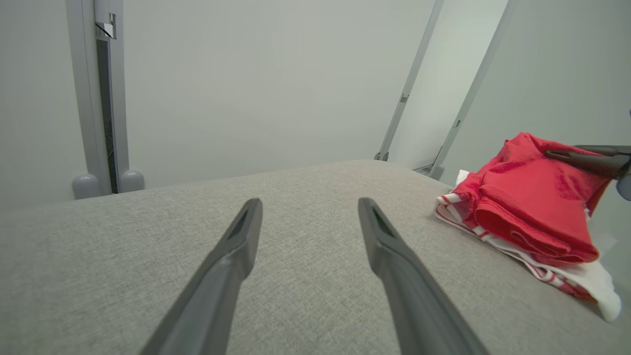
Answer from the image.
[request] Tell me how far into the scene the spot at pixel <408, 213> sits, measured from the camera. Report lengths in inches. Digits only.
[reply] 12.9
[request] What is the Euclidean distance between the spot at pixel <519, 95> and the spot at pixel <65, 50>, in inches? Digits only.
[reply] 47.8
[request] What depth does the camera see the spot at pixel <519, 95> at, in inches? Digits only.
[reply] 32.7
